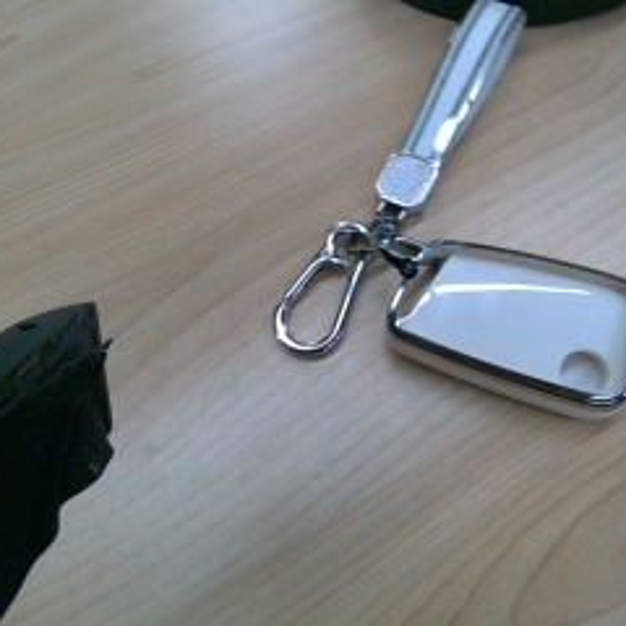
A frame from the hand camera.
The small carabiner — real length?
a. 2.6 cm
b. 8.1 cm
c. 4.5 cm
d. 1.4 cm
c.
The small carabiner width?
1.7 cm.
Is it the key fob or the small carabiner that's farther from the camera?
a. the small carabiner
b. the key fob
a.
